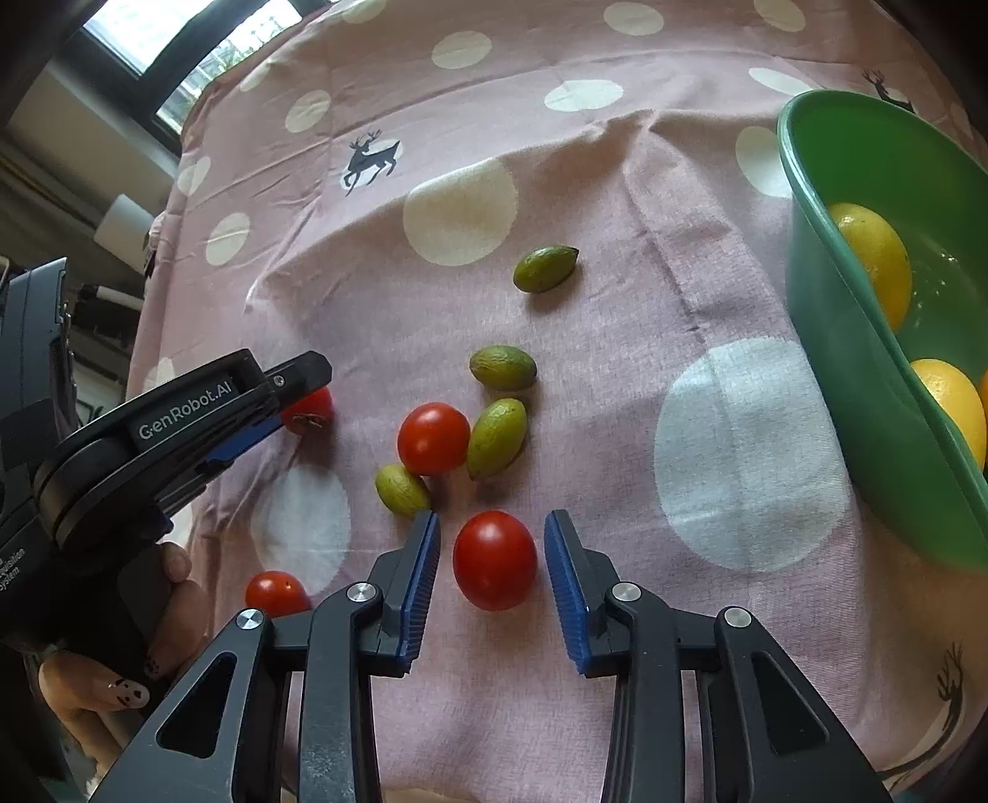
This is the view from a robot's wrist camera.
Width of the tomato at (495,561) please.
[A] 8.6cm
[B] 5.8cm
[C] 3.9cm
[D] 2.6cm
[D]
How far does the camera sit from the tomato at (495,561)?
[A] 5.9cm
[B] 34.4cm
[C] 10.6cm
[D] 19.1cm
[C]
